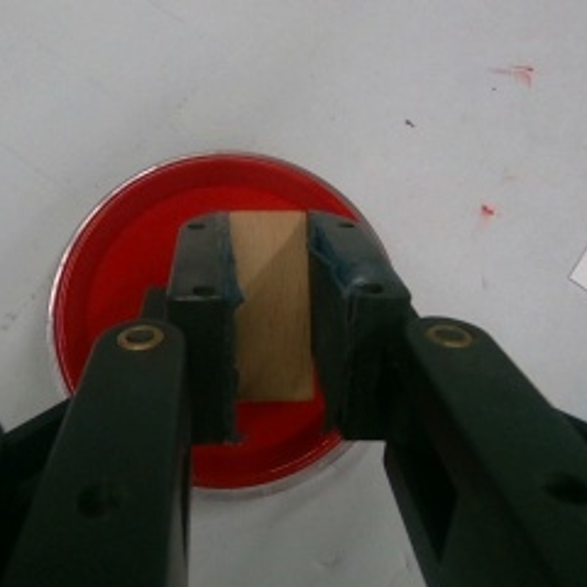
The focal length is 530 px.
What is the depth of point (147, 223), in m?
0.126
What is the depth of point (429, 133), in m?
0.144
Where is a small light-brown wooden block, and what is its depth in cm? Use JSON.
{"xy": [270, 248], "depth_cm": 10.3}
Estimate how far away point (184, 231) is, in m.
0.103
